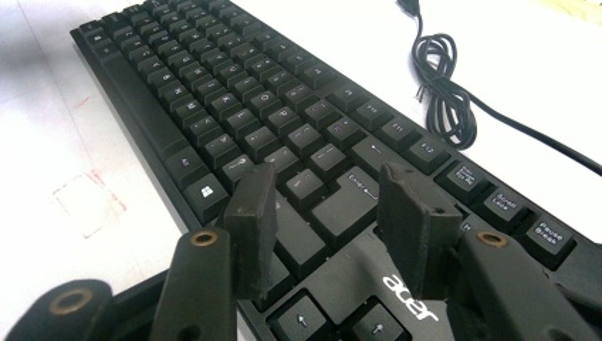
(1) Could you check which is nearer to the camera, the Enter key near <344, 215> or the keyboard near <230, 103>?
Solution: Enter key
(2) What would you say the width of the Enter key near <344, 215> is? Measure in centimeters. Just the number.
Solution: 2.0
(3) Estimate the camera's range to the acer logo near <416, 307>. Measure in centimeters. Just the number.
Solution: 11.5
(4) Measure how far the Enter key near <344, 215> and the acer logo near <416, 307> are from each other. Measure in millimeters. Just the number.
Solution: 45
